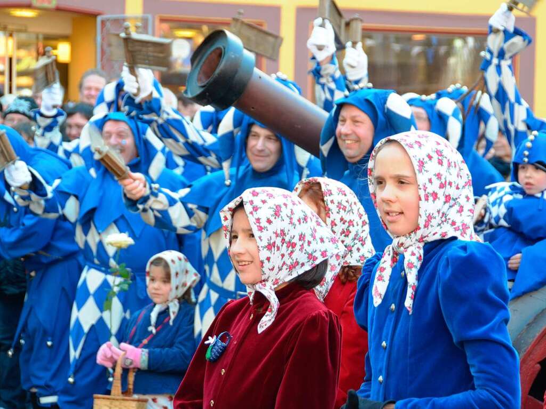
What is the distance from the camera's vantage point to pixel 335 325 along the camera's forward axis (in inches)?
216

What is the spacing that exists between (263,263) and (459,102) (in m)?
5.79

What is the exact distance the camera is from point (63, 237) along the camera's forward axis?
1197 centimetres

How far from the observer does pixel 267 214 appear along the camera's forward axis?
564 centimetres

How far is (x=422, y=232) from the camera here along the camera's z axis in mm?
4964

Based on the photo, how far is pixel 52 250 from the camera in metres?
11.9

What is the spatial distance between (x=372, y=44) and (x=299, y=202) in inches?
591

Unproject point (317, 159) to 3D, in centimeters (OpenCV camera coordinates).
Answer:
(23, -23, 972)

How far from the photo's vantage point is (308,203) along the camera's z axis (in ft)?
22.7

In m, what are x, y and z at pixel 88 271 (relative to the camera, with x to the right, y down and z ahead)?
(-1.07, 0.39, 10.97)

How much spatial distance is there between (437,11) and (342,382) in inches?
597

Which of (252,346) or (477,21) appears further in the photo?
(477,21)

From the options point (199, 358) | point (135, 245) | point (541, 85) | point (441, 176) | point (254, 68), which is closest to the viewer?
point (441, 176)

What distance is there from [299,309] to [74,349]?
542 cm

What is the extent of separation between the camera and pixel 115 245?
9826mm

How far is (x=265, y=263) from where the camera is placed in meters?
5.61

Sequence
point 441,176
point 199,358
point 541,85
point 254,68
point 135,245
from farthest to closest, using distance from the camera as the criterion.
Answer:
1. point 541,85
2. point 135,245
3. point 254,68
4. point 199,358
5. point 441,176

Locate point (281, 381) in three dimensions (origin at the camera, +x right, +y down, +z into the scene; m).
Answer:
(0.02, 0.51, 5.44)

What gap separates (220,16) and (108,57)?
7.28 m

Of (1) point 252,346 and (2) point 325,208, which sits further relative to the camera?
(2) point 325,208

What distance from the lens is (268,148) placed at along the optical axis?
30.5 ft

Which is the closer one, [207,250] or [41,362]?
[207,250]

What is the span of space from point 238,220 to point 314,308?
44 cm
